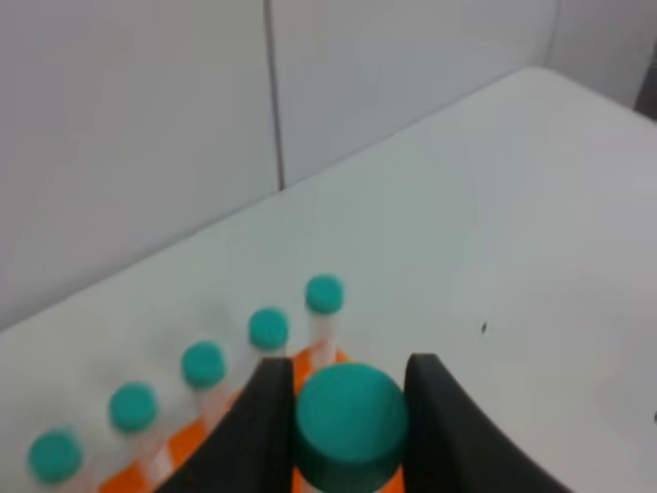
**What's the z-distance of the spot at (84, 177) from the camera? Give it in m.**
approx. 0.462 m

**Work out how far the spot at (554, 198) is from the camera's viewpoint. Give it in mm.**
approx. 611 mm

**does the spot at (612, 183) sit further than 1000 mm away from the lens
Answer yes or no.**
no

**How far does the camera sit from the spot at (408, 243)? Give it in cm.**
approx. 55.2 cm

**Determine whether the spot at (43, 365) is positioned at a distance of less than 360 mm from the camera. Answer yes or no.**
no

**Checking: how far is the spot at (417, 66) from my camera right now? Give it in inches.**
approx. 25.1 in

